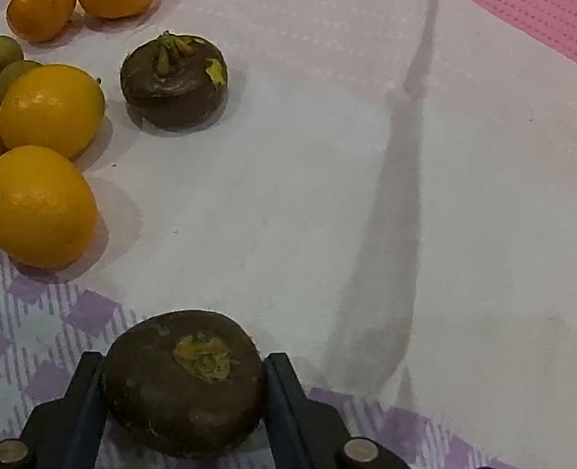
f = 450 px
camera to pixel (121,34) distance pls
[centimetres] 19.0
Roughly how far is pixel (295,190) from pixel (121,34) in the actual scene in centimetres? 11.8
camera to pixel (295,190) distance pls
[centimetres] 15.5
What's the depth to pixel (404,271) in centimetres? 14.2
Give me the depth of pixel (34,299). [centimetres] 12.3
